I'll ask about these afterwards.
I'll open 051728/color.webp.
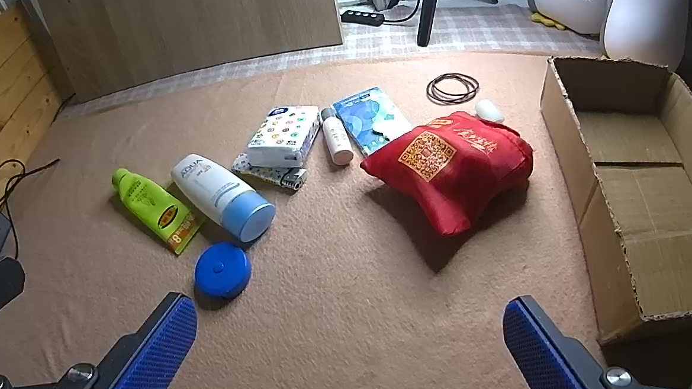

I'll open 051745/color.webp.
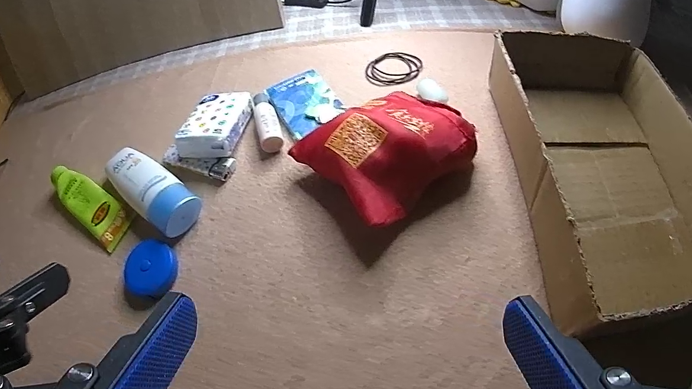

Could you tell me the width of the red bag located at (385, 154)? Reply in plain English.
In reality, the red bag located at (385, 154) is 107mm wide.
